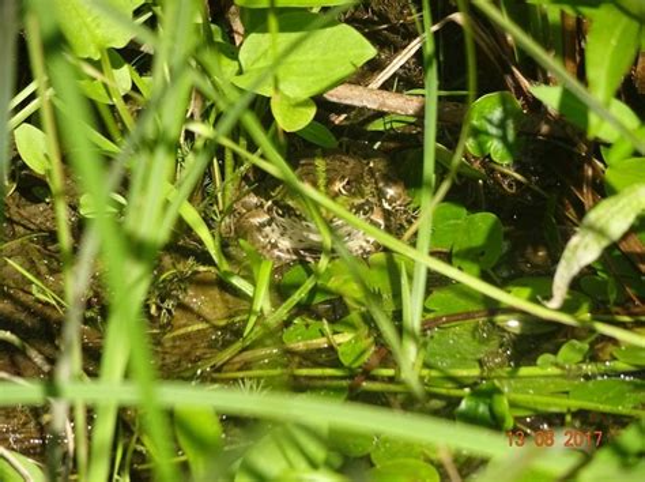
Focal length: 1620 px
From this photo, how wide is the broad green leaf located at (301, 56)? About 0.03m.
